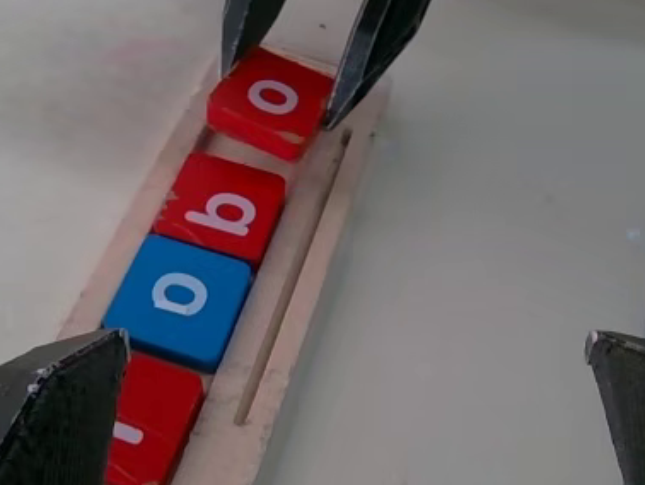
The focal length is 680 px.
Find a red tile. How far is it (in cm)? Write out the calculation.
Position in the image: (270, 103)
Opposite edges: (222, 81), (318, 122)
Size in pixels = √((318 − 222)² + (122 − 81)²) = 104 px
Real size ≈ 3.0 cm
Depth = focal length × real size / size in pixels = 680 × 3.0 / 104 = 19.6 cm
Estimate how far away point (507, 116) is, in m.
0.236
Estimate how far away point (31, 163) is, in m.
0.202
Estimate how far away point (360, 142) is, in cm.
21.5
